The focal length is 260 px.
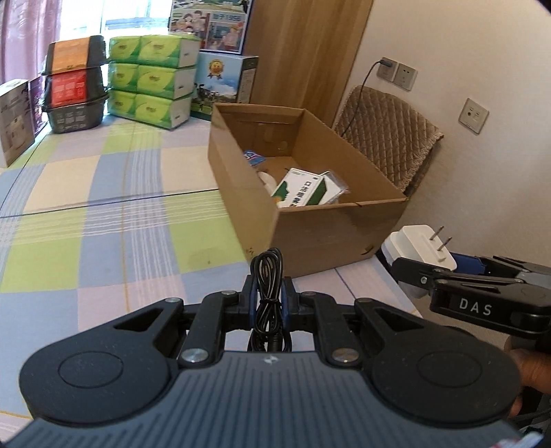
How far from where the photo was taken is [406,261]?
0.180 m

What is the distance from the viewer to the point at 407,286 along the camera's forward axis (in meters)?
0.183

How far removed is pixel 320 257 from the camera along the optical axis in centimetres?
34.2

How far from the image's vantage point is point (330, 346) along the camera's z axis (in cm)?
6.3

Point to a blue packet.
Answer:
(253,157)

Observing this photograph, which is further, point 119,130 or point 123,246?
point 119,130

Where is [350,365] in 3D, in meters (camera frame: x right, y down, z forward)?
(0.020, 0.037, 0.055)

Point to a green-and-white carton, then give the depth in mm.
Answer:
(303, 190), 346 mm

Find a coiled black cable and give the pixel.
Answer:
[267, 276]

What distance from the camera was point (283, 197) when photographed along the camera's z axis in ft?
1.149

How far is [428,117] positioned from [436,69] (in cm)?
17.7

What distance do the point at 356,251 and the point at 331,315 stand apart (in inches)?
12.20

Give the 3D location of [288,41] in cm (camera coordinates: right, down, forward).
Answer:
(6.4, -61.8, 74.0)

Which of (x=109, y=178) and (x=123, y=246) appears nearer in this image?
(x=123, y=246)

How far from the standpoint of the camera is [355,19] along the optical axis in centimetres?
75.4

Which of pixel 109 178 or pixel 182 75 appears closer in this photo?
pixel 109 178

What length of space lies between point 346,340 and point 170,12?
2.596ft

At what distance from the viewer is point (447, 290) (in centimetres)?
12.0

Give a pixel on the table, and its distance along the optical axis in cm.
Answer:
(103,207), 37.3 cm

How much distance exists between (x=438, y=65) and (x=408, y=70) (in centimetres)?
12.5

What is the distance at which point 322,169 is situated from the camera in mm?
521
